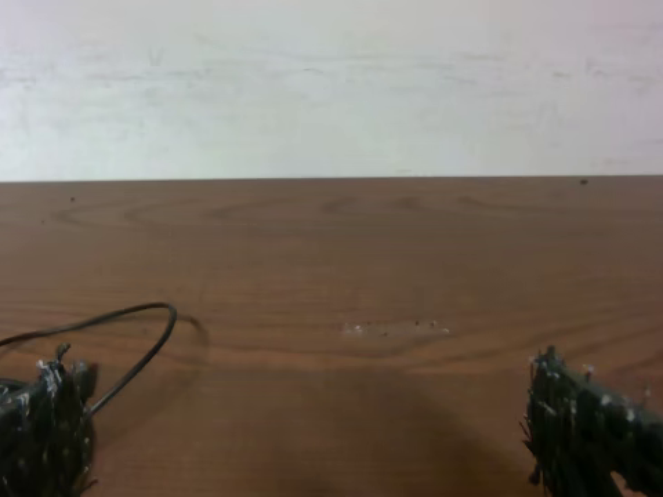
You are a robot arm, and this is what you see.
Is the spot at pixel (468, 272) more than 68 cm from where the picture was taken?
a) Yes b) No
b

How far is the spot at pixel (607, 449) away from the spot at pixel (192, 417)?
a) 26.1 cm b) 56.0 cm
a

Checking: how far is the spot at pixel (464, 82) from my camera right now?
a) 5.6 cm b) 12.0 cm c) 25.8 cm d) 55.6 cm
d

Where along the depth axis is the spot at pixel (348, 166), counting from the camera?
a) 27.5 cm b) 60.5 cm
b

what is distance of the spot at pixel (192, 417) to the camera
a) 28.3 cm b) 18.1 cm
a

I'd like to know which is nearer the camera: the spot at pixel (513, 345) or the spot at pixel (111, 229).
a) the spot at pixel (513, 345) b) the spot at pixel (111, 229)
a

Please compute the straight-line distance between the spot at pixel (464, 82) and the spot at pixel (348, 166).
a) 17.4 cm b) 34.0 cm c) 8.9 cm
a

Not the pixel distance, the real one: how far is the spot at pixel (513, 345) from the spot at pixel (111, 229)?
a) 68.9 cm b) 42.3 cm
b

